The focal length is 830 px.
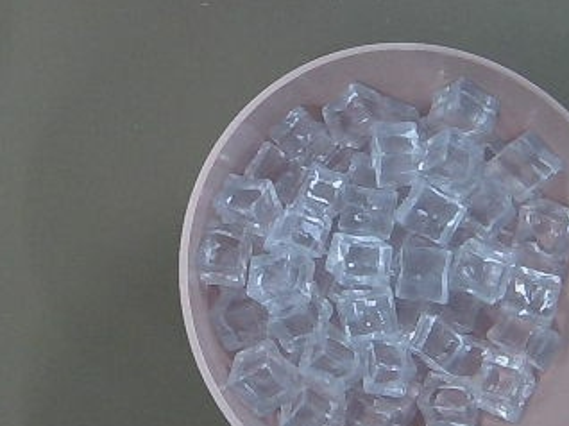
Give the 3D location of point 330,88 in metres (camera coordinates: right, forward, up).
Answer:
(0.021, 0.387, 0.058)

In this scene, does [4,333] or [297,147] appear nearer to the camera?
[297,147]

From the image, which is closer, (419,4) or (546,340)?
(546,340)

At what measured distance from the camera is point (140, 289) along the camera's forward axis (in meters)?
0.43

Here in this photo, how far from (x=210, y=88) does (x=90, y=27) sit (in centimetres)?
7.5

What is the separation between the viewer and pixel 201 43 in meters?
0.46

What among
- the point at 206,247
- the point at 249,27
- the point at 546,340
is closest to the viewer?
the point at 206,247

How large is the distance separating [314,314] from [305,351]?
0.02 m

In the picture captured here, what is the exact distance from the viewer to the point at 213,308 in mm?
383

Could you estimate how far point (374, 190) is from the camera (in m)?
0.39

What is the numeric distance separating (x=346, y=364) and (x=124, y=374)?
0.12 meters

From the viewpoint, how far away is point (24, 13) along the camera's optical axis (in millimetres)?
445

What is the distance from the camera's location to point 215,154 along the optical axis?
0.35 meters

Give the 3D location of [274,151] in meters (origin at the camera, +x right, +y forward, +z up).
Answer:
(-0.005, 0.390, 0.029)

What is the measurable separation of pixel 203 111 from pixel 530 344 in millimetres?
202

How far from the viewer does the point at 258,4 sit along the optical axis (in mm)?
466

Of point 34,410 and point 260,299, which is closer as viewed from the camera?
point 260,299

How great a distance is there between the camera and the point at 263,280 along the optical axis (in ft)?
1.25

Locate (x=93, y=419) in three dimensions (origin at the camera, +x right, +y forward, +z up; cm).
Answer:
(-9.5, 41.8, -10.3)

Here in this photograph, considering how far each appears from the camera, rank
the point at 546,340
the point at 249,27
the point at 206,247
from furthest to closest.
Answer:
the point at 249,27 → the point at 546,340 → the point at 206,247

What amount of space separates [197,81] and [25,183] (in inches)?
4.25

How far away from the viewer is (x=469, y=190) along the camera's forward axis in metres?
0.39

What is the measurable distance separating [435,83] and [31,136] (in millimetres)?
211
